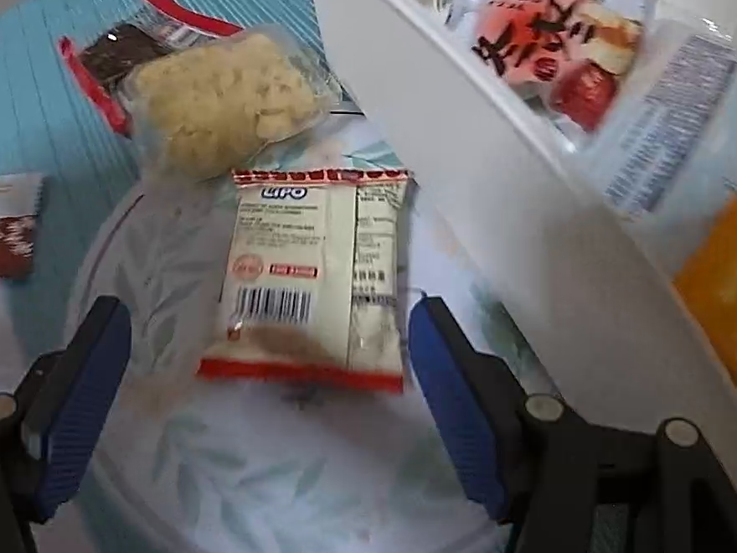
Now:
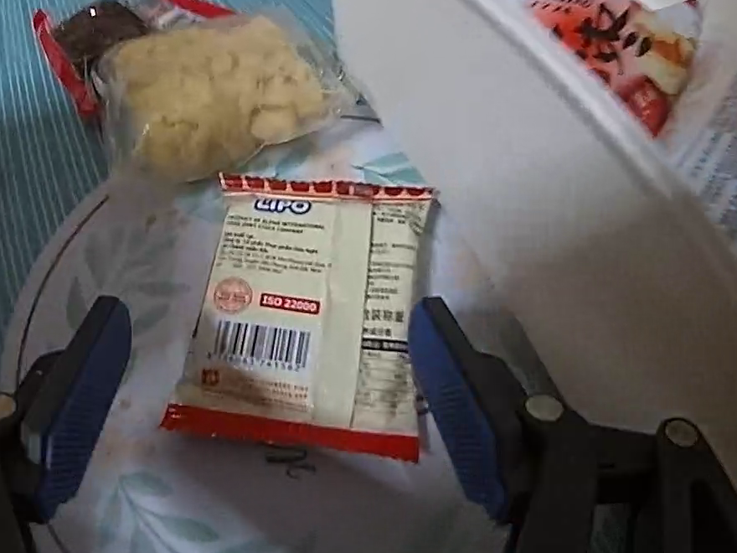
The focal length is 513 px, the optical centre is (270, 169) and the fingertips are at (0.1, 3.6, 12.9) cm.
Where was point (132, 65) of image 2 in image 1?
[152, 85]
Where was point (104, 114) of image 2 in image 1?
[132, 127]
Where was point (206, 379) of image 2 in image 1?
[230, 335]
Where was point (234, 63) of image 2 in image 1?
[237, 77]
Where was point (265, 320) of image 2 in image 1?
[274, 285]
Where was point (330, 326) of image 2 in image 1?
[326, 287]
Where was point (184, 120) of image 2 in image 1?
[199, 128]
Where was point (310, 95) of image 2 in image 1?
[303, 98]
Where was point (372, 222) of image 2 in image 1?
[357, 201]
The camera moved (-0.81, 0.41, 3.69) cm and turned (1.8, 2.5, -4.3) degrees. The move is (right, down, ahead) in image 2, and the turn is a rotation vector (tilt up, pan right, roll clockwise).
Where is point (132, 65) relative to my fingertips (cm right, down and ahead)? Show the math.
Same point in image 1: (152, 85)
Lens distortion: small
Corrected for the turn = (152, 85) rotated by (-1.8, -2.5, 4.3) degrees = (135, 91)
Disparity in y = 91 - 65 = 26 px
Pixels from centre = 91 - 169 = -78 px
Depth = (focal length * move down - pixels from centre * move ahead) / disparity = (513 * 0.41 - (-78) * 3.69) / 26 = (210.33 - (-287.82)) / 26 = 498.15 / 26 = 19.2 cm
Right of the camera: about -5.4 cm
Down from the camera: about -4.1 cm
From the fingertips = (right, down, depth) - fingertips = (-5.4, -4.1, 19.2) - (0.1, 3.6, 12.9) = (-5.5, -7.7, 6.3) cm
Between the fingers? no
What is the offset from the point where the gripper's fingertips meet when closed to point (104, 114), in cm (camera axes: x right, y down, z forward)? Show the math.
Same point in image 1: (132, 127)
Lens distortion: too large to triangulate
Depth: about 19.8 cm
Right of the camera: about -6.7 cm
Down from the camera: about -2.2 cm
From the fingertips = (right, down, depth) - fingertips = (-6.7, -2.2, 19.8) - (0.1, 3.6, 12.9) = (-6.8, -5.8, 6.9) cm
Between the fingers? no
